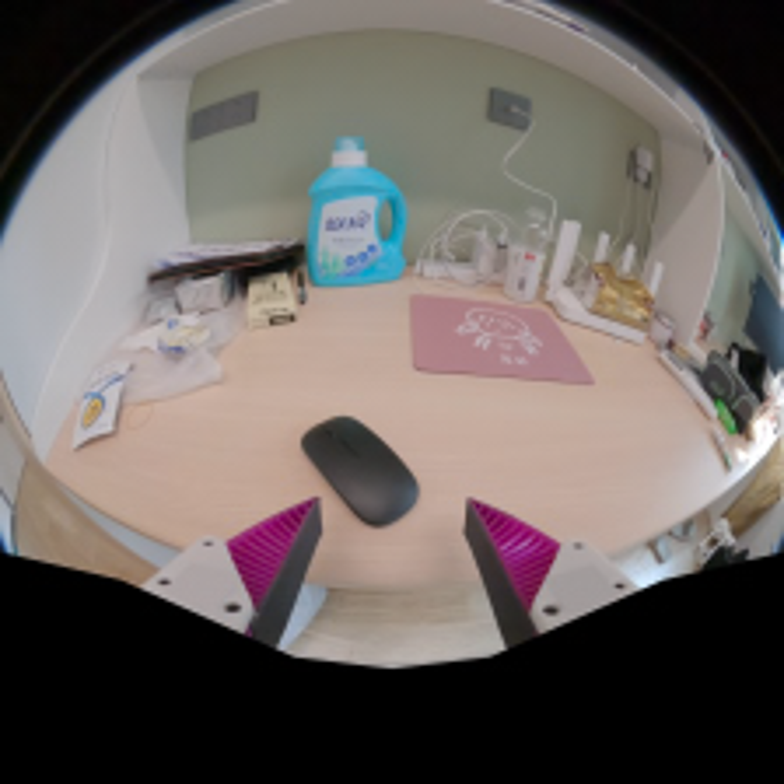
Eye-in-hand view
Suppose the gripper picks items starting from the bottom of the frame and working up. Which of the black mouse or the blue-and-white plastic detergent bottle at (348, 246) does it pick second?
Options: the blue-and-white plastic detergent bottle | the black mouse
the blue-and-white plastic detergent bottle
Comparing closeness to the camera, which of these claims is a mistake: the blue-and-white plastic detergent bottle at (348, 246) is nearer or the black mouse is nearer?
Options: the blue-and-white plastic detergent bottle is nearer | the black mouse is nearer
the blue-and-white plastic detergent bottle is nearer
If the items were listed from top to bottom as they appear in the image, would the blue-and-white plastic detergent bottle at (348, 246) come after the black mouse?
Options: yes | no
no
